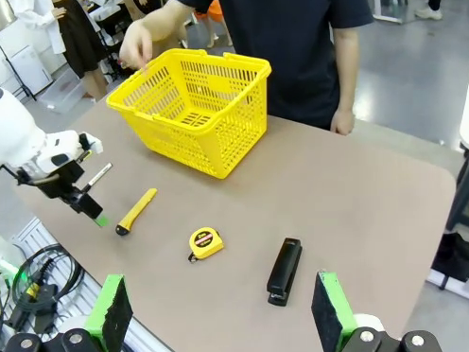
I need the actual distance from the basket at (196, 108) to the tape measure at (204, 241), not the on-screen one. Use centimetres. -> 46.2 cm
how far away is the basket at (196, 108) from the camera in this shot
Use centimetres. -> 99.4 cm
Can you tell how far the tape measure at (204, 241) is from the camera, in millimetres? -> 669 mm
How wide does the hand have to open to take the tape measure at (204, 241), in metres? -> 0.060 m
